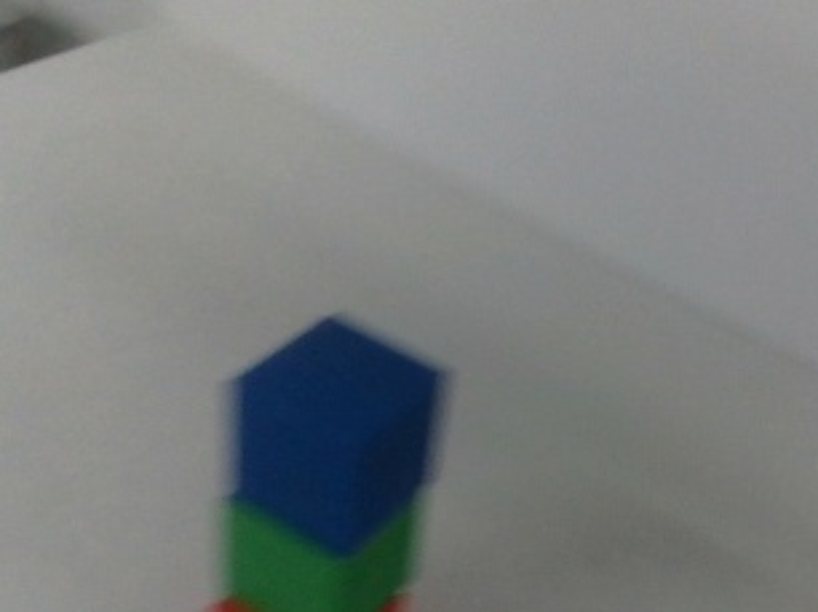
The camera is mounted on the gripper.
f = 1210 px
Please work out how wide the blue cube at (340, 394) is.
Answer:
Around 0.073 meters
